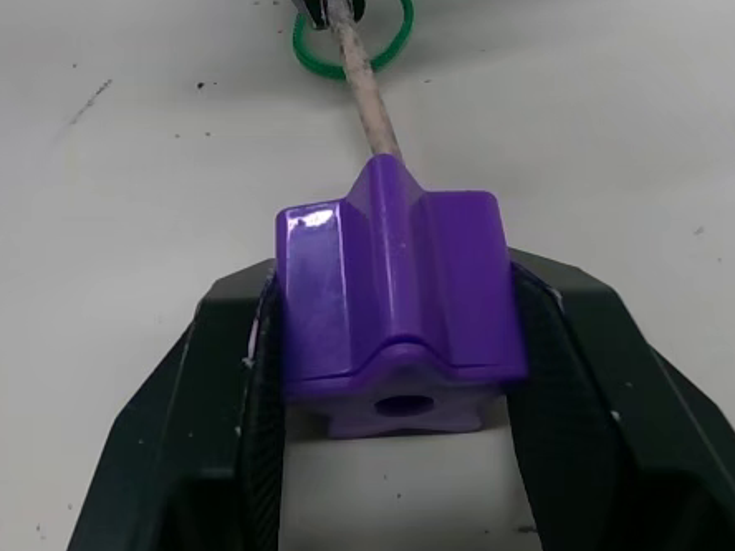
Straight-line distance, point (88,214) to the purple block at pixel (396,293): 66 millimetres.
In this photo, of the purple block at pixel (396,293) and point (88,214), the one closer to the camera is the purple block at pixel (396,293).
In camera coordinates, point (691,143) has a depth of 122 millimetres.
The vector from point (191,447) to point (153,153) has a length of 74 millimetres.
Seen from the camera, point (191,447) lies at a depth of 62 millimetres.
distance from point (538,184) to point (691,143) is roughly 31 millimetres
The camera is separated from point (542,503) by 82 millimetres.
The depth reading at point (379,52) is 133 millimetres.
